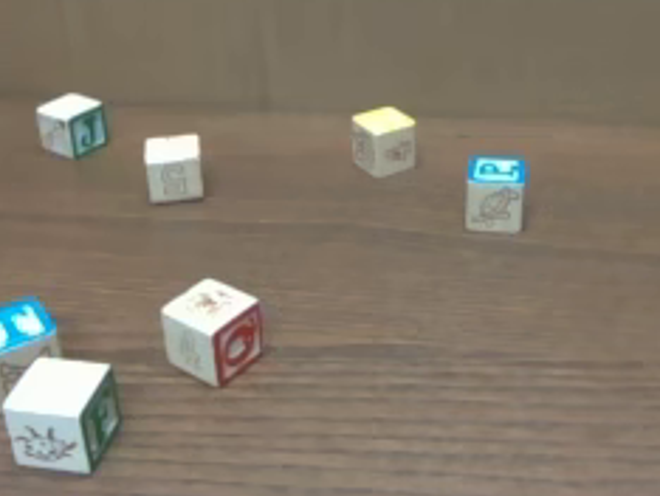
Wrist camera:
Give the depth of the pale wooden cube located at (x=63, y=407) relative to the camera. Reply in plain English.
Roughly 333 mm from the viewpoint.

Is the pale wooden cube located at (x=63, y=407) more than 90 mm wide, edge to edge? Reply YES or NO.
NO

